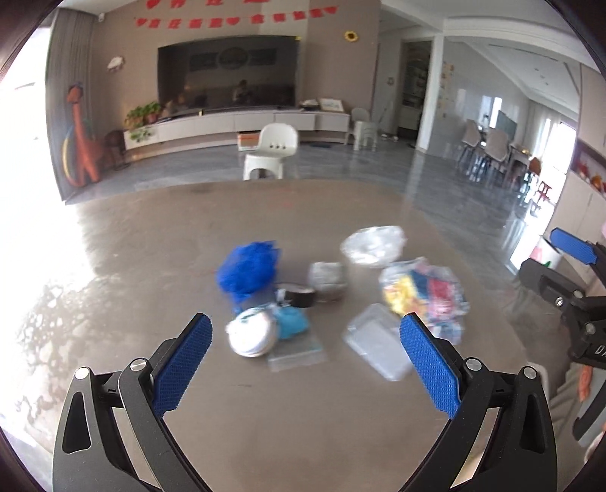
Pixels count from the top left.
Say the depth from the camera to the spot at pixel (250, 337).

The depth is 228 mm.

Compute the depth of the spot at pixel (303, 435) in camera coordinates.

166 mm from the camera.

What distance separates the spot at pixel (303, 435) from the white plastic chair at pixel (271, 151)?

Roughly 1507 mm.

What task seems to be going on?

Picking up or sorting small items

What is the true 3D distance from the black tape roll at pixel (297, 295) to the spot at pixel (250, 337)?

That's roughly 71 mm.

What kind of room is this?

A living room

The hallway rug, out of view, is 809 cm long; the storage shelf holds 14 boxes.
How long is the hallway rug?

The hallway rug is 809 cm long.

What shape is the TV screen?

The TV screen is rectangular.

